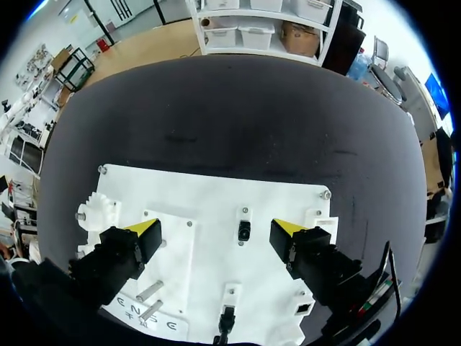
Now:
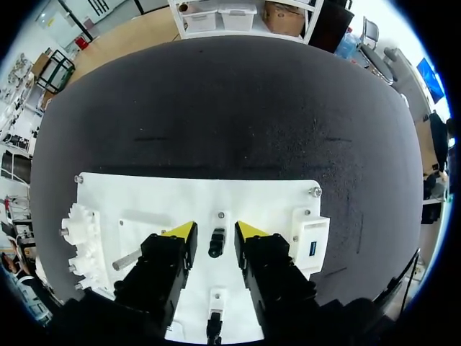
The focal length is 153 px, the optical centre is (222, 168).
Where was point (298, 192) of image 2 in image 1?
[311, 195]
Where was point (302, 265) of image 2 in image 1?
hidden
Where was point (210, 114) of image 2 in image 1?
[237, 123]
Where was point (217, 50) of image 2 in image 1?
[242, 68]
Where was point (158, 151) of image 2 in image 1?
[187, 151]
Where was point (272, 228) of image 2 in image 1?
hidden
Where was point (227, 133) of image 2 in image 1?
[252, 141]
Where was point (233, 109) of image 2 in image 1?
[257, 120]
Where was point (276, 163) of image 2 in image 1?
[292, 169]
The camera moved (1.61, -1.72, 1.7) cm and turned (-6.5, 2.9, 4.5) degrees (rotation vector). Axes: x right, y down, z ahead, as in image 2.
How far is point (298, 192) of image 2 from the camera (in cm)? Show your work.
In image 1: (311, 195)
Lens distortion: too large to triangulate
Depth ≈ 12.3 cm
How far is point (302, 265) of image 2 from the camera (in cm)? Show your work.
In image 1: hidden, so can't triangulate
Depth ≈ 9.4 cm
